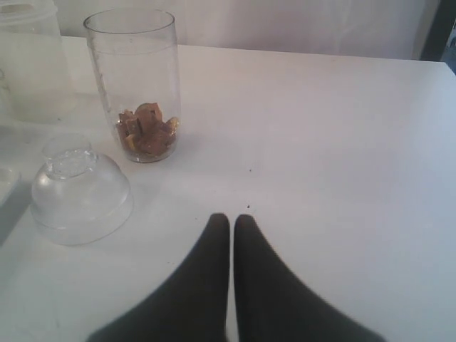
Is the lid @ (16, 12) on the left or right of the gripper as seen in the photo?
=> Left
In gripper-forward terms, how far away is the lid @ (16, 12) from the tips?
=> ~0.351m
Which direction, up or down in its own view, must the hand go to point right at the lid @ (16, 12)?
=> Up
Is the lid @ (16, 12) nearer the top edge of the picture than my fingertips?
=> Yes
